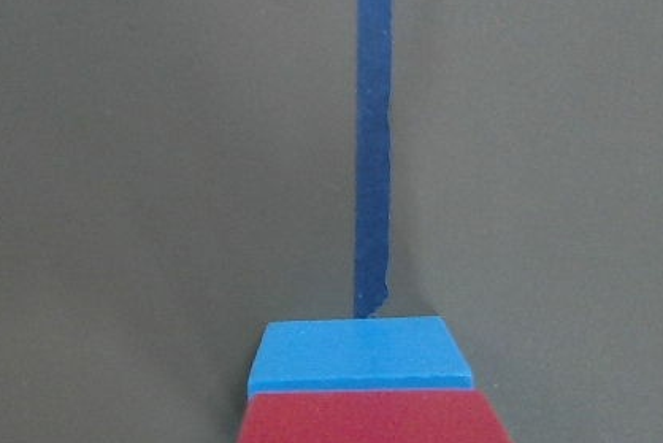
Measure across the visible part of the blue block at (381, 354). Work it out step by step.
Actual size ≈ 5.0 cm
Endpoints: (256, 359), (459, 352)
Size in the image = √((459 - 256)² + (359 - 352)²) = 203 px
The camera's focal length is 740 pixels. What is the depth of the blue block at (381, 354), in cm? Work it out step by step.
Distance from the camera = focal length × actual size / size in the image = 740 × 5.0 / 203 = 18.2 cm
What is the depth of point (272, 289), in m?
0.212
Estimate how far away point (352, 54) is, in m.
0.209
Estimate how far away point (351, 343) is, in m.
0.189
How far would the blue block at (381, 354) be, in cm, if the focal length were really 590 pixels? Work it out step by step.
Distance from the camera = focal length × actual size / size in the image = 590 × 5.0 / 203 = 14.5 cm
